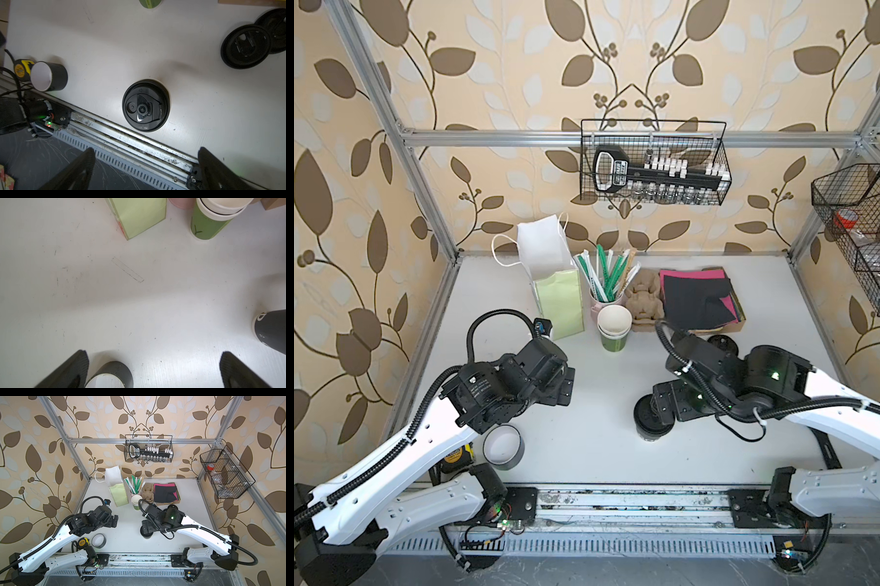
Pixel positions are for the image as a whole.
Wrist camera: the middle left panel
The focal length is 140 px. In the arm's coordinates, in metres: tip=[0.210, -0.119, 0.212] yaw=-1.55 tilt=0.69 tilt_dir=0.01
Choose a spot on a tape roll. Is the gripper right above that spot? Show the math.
Tape roll: at (107, 384)
Spot straight below the gripper: (152, 330)
Error right in the picture ≈ -0.093 m
Error up in the picture ≈ -0.098 m
Picture right, in the arm's axes = (cos(yaw), sin(yaw)) = (cos(-1.55), sin(-1.55)) = (0.021, -1.000)
Picture up, in the arm's axes = (-sin(yaw), cos(yaw)) = (1.000, 0.021)
Move = error right * picture right + error up * picture up = -0.093 * (0.021, -1.000) + (-0.098) * (1.000, 0.021) = (-0.100, 0.091) m
Target = tip + move = (0.210, -0.119) + (-0.100, 0.091) = (0.110, -0.028) m
Length of the move = sqrt((-0.100)^2 + 0.091^2) = 0.135 m
Lined up (within 0.02 m)? 0.135 >= 0.02, so no
